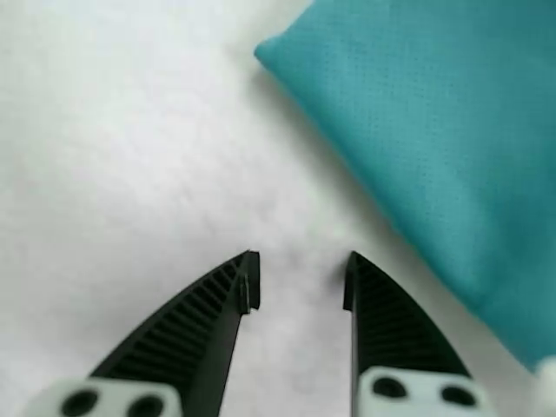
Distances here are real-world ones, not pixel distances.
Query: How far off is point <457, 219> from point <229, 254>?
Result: 4 inches
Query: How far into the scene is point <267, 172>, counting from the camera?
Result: 6 inches
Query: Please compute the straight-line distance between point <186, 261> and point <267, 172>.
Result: 2 inches
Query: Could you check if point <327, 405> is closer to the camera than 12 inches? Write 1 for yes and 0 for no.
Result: 1
